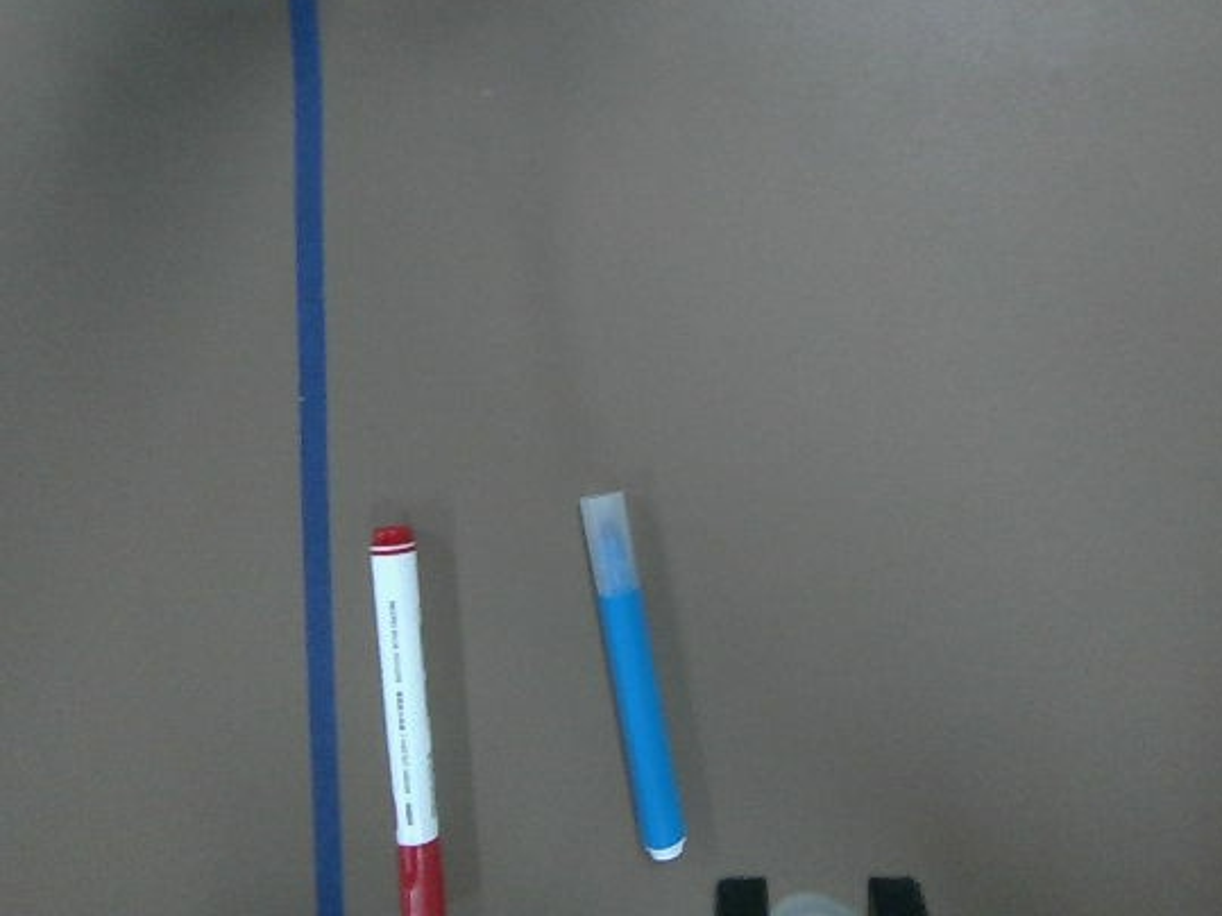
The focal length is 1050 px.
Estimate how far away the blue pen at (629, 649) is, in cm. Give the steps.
Physical span ~ 12.9 cm
Edge pixels: (601, 494), (667, 858)
Span in pixels = sqrt((667 - 601)**2 + (858 - 494)**2) = 370 px
Depth = focal length * physical span / span in pixels = 1050 * 12.9 / 370 = 36.6 cm
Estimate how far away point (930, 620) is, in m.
0.38
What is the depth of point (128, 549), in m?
0.38
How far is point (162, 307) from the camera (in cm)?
37.6
